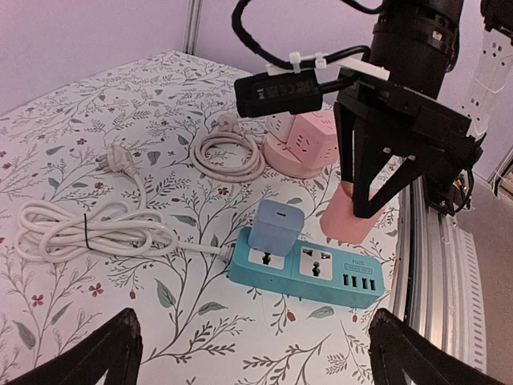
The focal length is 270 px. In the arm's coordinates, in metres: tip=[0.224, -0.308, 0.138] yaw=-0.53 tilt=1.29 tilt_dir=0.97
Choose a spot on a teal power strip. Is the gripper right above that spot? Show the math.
Teal power strip: pixel (319, 273)
Spot straight below the gripper: (217, 380)
Offset right in the picture: about 0.087 m
Offset up in the picture: about 0.099 m
Picture right, in the arm's axes = (cos(yaw), sin(yaw)) = (cos(-0.53), sin(-0.53)) = (0.863, -0.506)
Picture up, in the arm's axes = (-sin(yaw), cos(yaw)) = (0.506, 0.863)
Move = offset right * picture right + offset up * picture up = 0.087 * (0.863, -0.506) + 0.099 * (0.506, 0.863) = (0.125, 0.041) m
Goal = tip + move = (0.224, -0.308) + (0.125, 0.041) = (0.349, -0.267) m
Length of the move = sqrt(0.125^2 + 0.041^2) = 0.132 m
Lined up (within 0.02 m)? 0.132 >= 0.02, so no
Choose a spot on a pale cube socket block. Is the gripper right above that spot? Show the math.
Pale cube socket block: pixel (313, 140)
Spot straight below the gripper: (217, 380)
Offset right in the picture: about 0.092 m
Offset up in the picture: about 0.270 m
Picture right, in the arm's axes = (cos(yaw), sin(yaw)) = (cos(-0.53), sin(-0.53)) = (0.863, -0.506)
Picture up, in the arm's axes = (-sin(yaw), cos(yaw)) = (0.506, 0.863)
Move = offset right * picture right + offset up * picture up = 0.092 * (0.863, -0.506) + 0.270 * (0.506, 0.863) = (0.216, 0.186) m
Goal = tip + move = (0.224, -0.308) + (0.216, 0.186) = (0.440, -0.122) m
Length of the move = sqrt(0.216^2 + 0.186^2) = 0.285 m
Lined up (within 0.02 m)? 0.285 >= 0.02, so no
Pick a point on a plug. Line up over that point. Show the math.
Plug: pixel (118, 160)
Spot straight below the gripper: (217, 380)
Offset right in the picture: about -0.149 m
Offset up in the picture: about 0.222 m
Picture right, in the arm's axes = (cos(yaw), sin(yaw)) = (cos(-0.53), sin(-0.53)) = (0.863, -0.506)
Picture up, in the arm's axes = (-sin(yaw), cos(yaw)) = (0.506, 0.863)
Move = offset right * picture right + offset up * picture up = -0.149 * (0.863, -0.506) + 0.222 * (0.506, 0.863) = (-0.016, 0.267) m
Goal = tip + move = (0.224, -0.308) + (-0.016, 0.267) = (0.208, -0.041) m
Length of the move = sqrt((-0.016)^2 + 0.267^2) = 0.267 m
Already lined up (within 0.02 m)? 0.267 >= 0.02, so no
